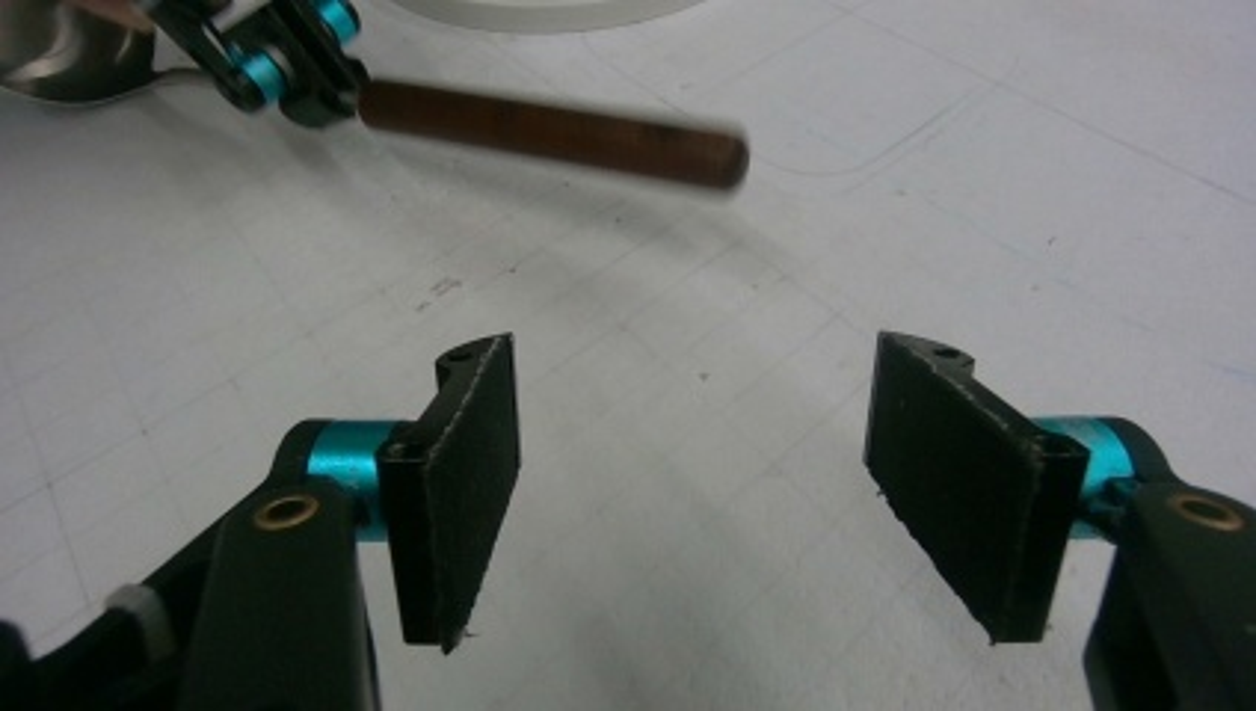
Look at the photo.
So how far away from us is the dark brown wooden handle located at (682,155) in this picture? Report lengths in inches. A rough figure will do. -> Close to 7in.
